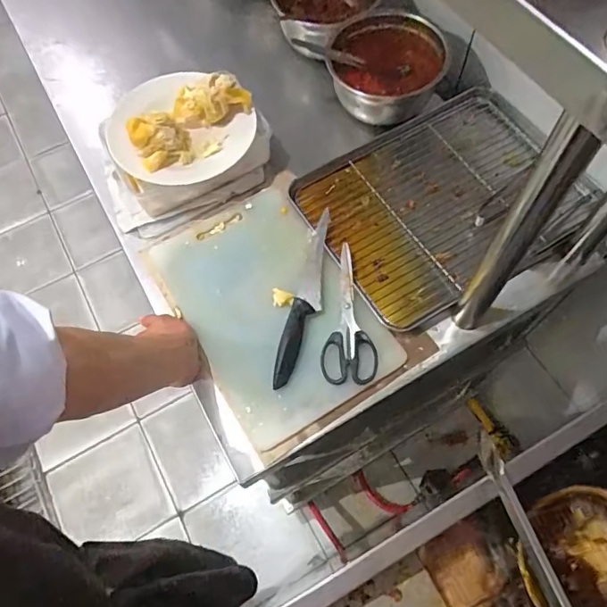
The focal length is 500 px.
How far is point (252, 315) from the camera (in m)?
0.690
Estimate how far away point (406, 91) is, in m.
0.759
